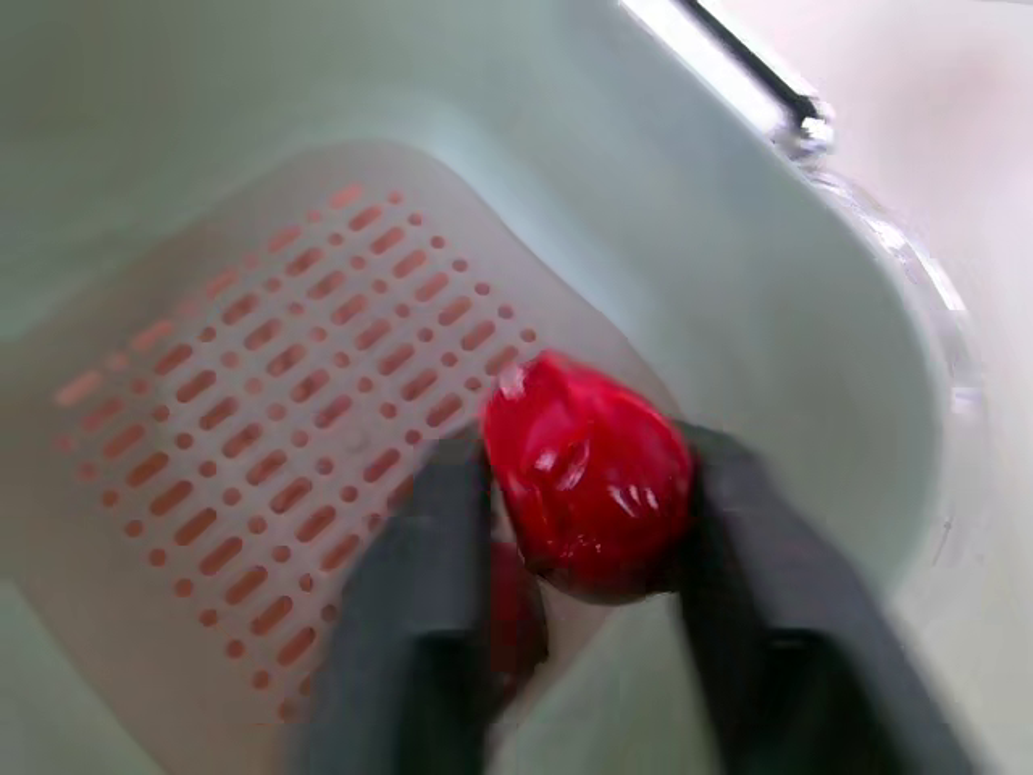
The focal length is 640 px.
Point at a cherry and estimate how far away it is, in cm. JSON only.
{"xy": [585, 472], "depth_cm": 7.1}
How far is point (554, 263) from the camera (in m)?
0.161
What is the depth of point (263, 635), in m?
0.133
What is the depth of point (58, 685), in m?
0.126
